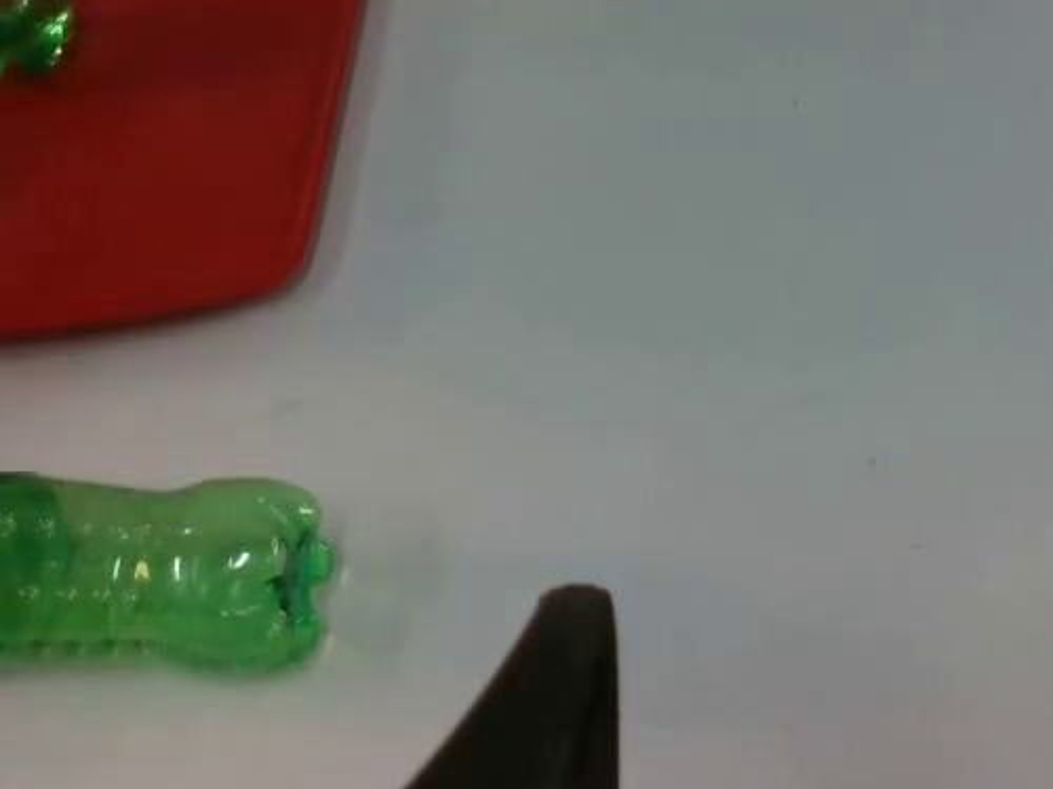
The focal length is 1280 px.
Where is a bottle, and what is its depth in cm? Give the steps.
Position in the image: (199, 575)
Endpoints: (163, 657), (168, 491)
Span in pixels = sqrt((168 - 163)^2 + (657 - 491)^2) = 166 px
Physical span: about 5.2 cm
Depth = focal length * physical span / span in pixels = 1280 * 5.2 / 166 = 40.1 cm
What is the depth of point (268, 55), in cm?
62.2
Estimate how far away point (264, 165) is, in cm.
57.1
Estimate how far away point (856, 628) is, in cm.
41.8
